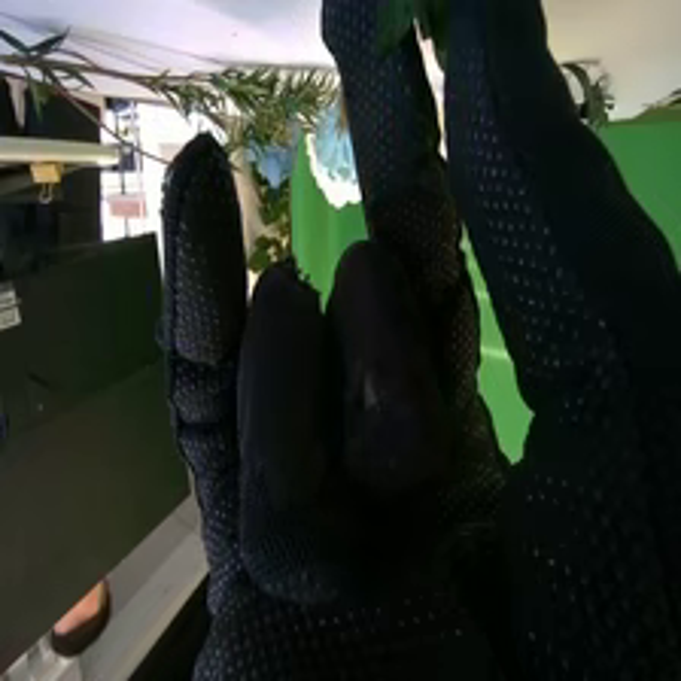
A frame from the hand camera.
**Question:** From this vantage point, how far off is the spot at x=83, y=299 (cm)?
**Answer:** 64.1 cm

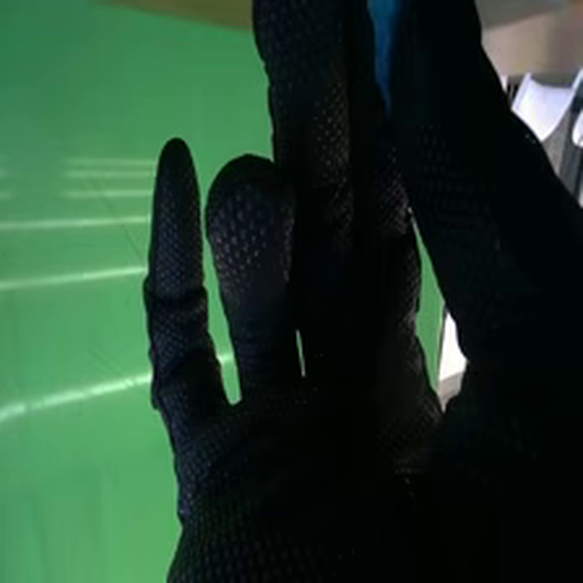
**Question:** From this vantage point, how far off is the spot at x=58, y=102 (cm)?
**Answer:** 58.2 cm

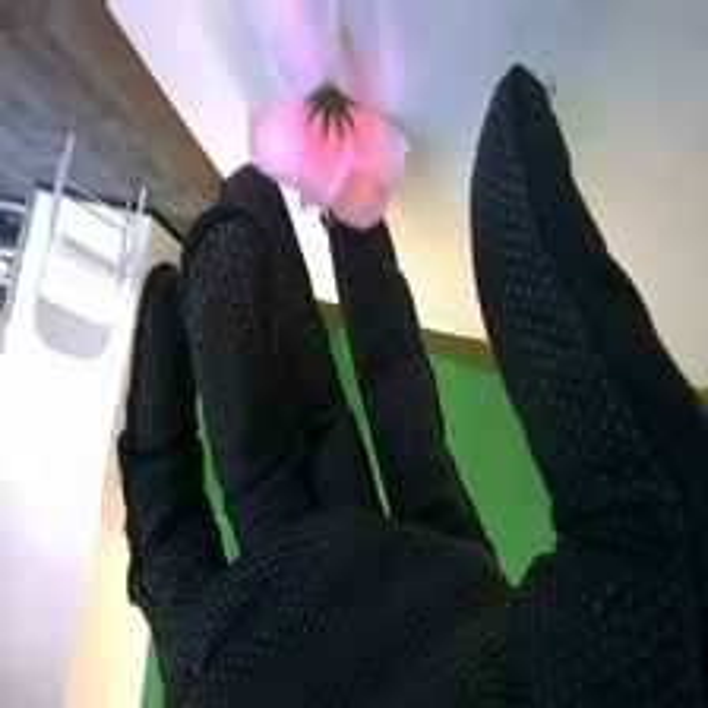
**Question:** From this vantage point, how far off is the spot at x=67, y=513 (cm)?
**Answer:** 221.1 cm

